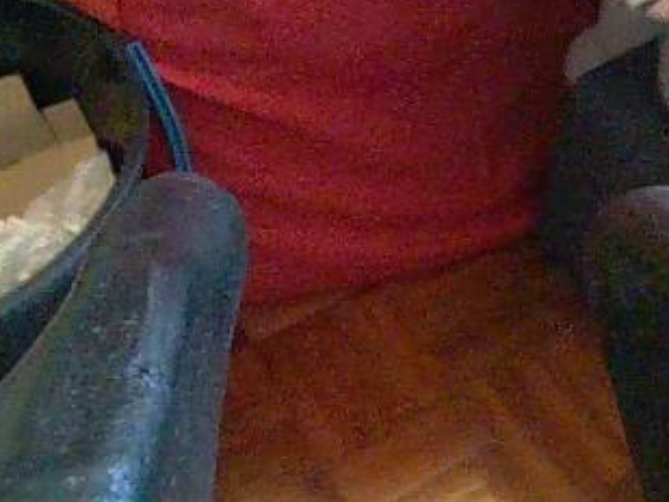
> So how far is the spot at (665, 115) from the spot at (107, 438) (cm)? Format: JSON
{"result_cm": 55.0}
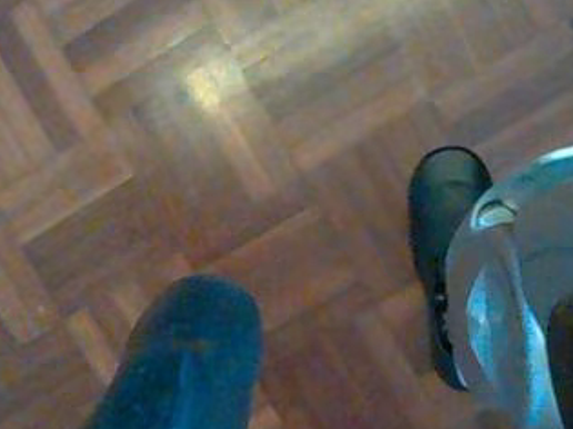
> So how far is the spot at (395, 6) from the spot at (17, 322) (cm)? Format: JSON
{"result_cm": 43.6}
